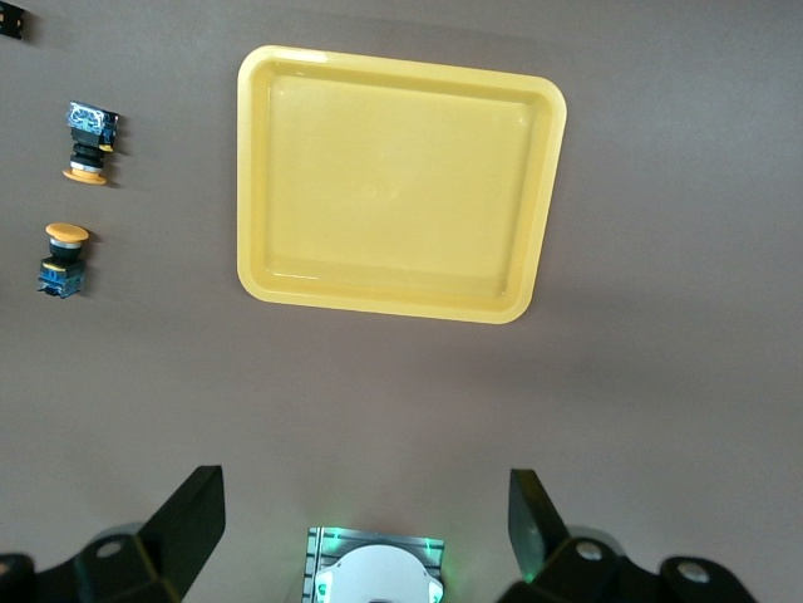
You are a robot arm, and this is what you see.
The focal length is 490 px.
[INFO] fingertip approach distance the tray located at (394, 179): 39.5cm
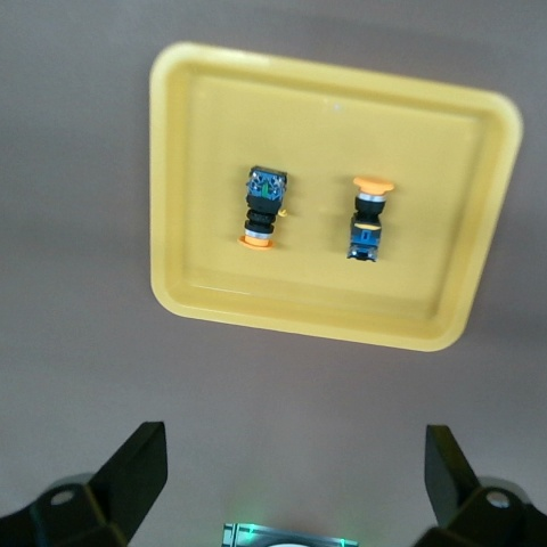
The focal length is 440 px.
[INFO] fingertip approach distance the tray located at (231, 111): 27.9cm
